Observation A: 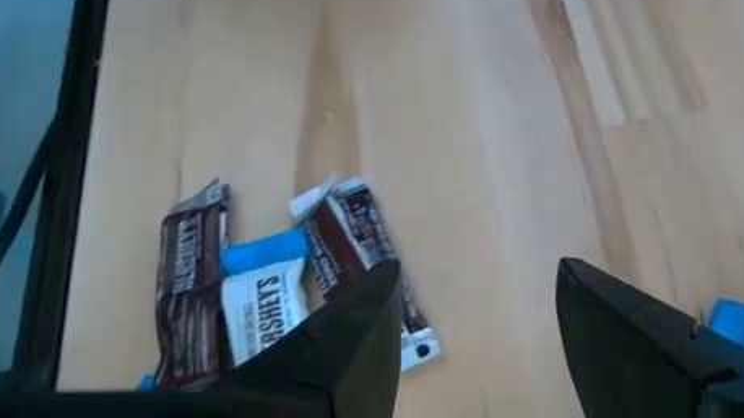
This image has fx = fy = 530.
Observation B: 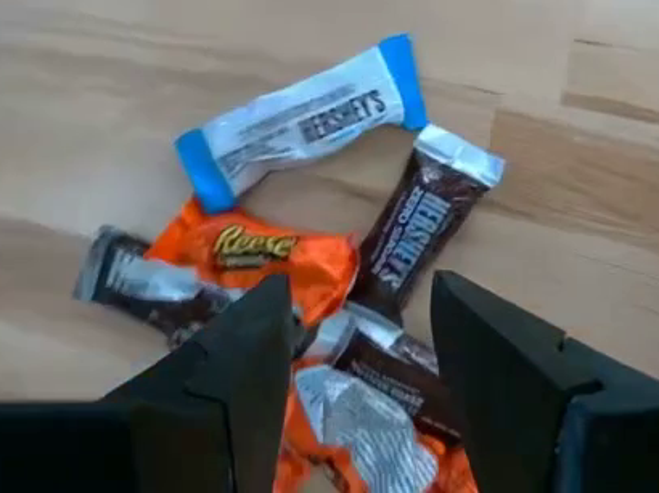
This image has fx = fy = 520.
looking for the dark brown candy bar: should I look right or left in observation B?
right

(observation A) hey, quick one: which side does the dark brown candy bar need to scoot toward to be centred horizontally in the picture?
right

